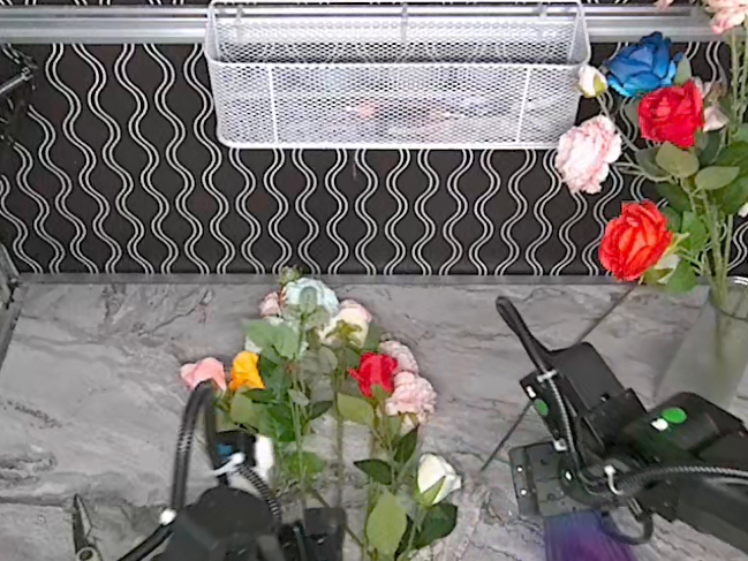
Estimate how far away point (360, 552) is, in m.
0.961
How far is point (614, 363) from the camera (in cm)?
112.7
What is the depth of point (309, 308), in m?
1.081
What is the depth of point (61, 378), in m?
1.124
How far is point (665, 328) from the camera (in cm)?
116.1
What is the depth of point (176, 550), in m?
0.598
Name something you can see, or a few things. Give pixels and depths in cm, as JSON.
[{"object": "frosted clear glass vase", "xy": [738, 305], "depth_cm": 95.5}]
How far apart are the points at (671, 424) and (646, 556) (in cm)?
42.4
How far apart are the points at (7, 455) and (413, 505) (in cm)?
49.6
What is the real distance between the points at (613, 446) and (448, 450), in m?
0.452
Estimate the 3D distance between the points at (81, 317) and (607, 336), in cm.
72.0
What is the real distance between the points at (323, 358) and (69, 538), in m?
0.368
